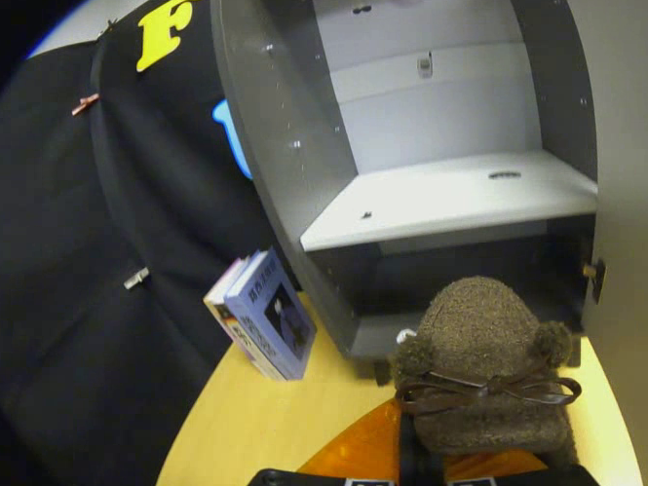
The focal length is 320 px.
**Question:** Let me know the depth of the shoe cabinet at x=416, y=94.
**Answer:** 46.7 cm

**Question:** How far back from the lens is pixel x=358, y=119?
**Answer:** 52.3 cm

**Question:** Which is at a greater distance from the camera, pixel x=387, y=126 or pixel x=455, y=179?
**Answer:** pixel x=387, y=126

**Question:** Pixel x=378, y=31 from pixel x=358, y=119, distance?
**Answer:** 19.2 cm

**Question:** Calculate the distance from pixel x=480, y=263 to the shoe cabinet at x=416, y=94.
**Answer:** 36.3 cm

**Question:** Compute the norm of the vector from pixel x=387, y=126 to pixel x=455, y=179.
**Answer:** 19.7 cm

